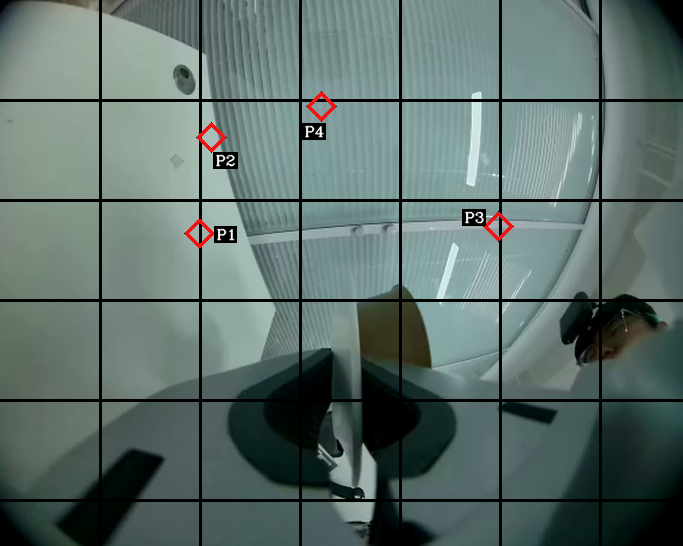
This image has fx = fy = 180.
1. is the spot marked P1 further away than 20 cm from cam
yes
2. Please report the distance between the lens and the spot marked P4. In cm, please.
around 36.0 cm
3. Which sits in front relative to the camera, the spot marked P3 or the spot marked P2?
the spot marked P2
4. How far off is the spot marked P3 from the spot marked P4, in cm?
around 71.6 cm
